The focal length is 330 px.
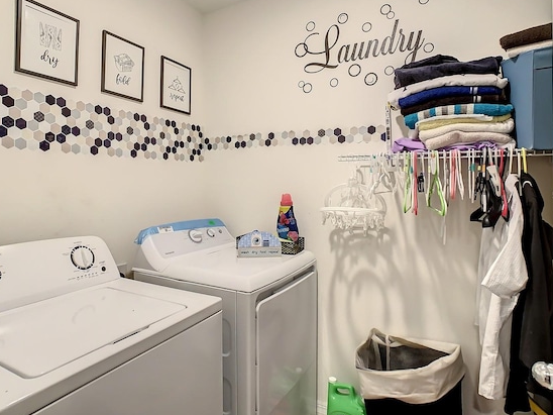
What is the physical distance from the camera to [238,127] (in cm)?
218

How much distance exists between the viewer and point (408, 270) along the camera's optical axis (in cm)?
176

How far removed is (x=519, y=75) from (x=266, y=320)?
4.54 ft

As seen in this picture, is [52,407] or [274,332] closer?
[52,407]

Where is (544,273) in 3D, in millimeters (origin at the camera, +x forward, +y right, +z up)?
(1196, 930, -226)

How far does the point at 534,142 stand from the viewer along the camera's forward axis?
124 cm

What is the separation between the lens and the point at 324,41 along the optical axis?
1.89 meters

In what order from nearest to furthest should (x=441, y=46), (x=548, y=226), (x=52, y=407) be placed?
(x=52, y=407), (x=548, y=226), (x=441, y=46)

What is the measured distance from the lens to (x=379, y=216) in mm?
1691

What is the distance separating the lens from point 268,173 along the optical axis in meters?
2.09

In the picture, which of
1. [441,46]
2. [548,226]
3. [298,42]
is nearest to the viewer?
[548,226]

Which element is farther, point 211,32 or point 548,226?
point 211,32

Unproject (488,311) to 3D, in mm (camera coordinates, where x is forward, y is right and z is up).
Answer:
(1350, 832, -406)

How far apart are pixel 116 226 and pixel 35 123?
0.60 m

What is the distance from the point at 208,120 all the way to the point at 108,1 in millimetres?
882

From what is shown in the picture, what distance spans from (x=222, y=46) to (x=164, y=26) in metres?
0.40

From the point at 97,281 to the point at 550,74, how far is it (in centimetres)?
191

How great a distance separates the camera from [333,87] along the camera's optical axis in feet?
6.19

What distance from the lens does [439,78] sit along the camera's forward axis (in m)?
1.37

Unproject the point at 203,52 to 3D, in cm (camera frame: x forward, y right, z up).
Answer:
(229, -52, 109)

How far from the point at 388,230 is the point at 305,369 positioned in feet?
2.81

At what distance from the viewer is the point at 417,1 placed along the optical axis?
5.50 feet

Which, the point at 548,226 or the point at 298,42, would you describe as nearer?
the point at 548,226
